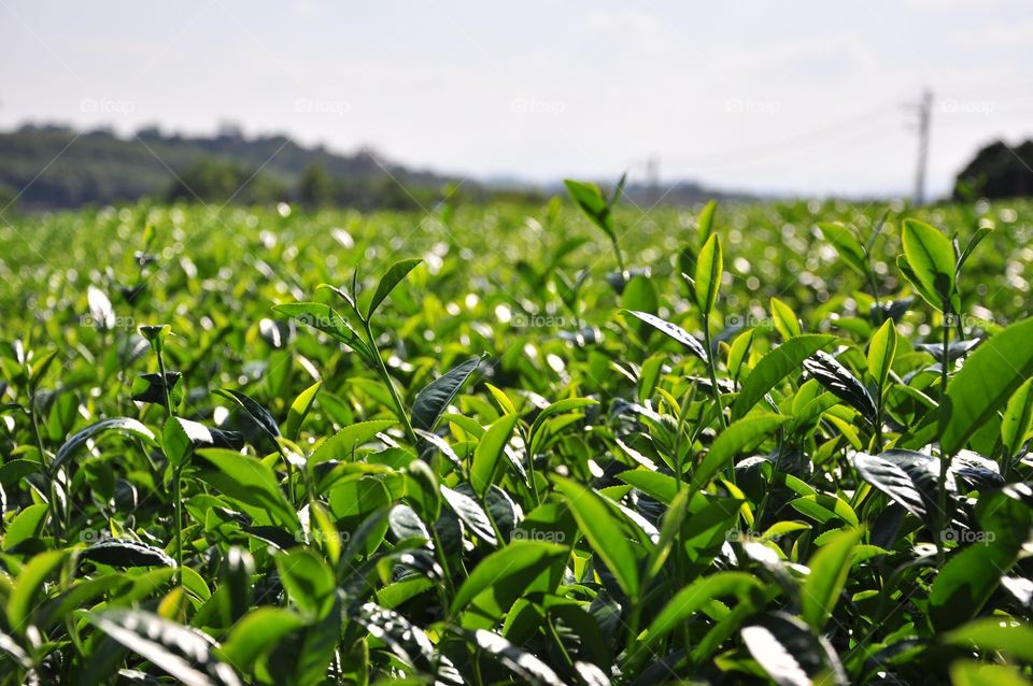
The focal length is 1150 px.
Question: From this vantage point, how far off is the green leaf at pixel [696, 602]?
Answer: about 0.526 m

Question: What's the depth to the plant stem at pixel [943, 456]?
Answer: about 0.555 m

